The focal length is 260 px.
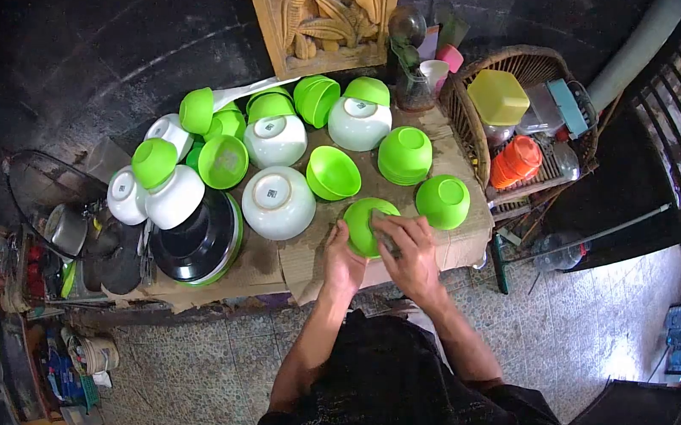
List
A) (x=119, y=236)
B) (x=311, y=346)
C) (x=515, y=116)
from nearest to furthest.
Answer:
(x=311, y=346), (x=119, y=236), (x=515, y=116)

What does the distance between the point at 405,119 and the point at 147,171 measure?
586 mm

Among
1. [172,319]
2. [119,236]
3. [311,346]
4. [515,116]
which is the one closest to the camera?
[311,346]

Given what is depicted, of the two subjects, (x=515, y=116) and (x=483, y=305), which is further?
(x=483, y=305)

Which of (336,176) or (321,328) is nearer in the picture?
(321,328)

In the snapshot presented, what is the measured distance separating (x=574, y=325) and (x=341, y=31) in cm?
231.4

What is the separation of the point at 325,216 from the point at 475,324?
1319 millimetres

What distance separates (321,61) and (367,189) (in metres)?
0.29

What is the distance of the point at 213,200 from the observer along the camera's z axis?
48.9 centimetres

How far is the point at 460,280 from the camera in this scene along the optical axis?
1.38 meters

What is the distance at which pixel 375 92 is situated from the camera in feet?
1.73

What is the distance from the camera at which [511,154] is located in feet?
1.62

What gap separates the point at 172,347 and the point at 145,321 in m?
0.26

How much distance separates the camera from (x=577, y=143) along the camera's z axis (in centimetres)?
75.0

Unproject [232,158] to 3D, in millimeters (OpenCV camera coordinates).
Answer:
(-247, -125, 552)

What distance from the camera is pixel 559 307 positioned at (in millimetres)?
1296

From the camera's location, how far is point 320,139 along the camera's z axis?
573 millimetres

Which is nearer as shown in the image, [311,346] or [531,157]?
[311,346]

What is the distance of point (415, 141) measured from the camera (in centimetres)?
46.8

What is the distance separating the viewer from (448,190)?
455 millimetres

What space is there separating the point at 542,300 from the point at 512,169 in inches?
56.56

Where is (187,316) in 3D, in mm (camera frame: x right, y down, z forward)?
(-948, 632, 1314)

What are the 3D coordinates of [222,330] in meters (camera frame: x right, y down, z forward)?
(-0.704, 0.693, 1.315)
